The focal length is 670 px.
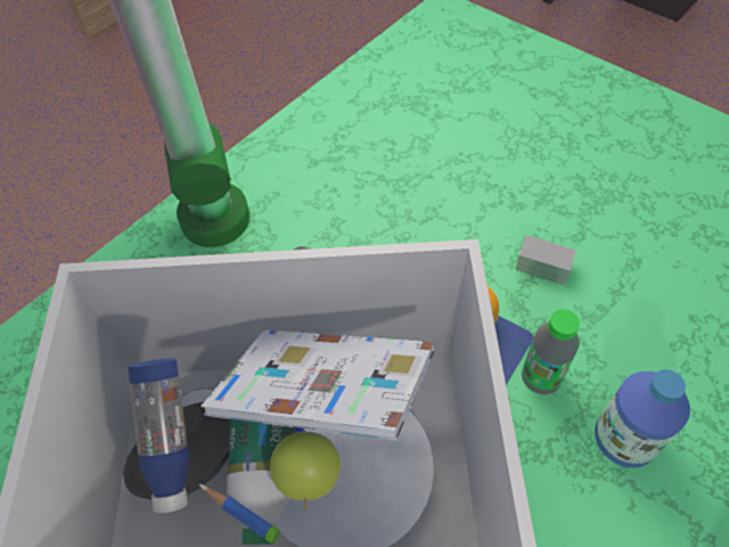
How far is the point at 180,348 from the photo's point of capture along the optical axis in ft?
2.497

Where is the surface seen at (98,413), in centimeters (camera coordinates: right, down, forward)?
(-27.2, 14.3, 68.1)

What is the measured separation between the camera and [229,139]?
212.2cm

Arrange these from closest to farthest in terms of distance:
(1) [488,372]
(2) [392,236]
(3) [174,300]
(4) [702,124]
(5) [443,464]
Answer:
(1) [488,372] < (3) [174,300] < (5) [443,464] < (2) [392,236] < (4) [702,124]

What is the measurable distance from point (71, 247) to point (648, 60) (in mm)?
1963

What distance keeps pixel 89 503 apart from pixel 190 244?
0.384 meters

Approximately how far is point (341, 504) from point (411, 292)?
0.783 feet

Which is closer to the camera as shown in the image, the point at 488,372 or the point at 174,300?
the point at 488,372

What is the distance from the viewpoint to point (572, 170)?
985mm

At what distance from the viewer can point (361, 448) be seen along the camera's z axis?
0.744 meters

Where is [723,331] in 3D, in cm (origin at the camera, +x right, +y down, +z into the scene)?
(44.5, 7.1, 82.5)

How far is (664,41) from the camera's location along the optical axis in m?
2.342

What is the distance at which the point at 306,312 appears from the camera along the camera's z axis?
2.339ft

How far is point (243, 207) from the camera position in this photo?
91.5cm

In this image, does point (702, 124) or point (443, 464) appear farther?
point (702, 124)

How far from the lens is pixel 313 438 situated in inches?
22.71

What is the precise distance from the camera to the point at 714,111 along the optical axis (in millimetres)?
1048

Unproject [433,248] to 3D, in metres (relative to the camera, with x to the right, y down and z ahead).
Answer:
(0.066, -0.023, 0.634)

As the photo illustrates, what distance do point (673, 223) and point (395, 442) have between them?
504mm

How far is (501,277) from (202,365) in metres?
0.399

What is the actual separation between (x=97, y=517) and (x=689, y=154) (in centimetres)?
92.5

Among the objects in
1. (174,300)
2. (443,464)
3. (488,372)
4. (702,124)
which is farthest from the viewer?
(702,124)
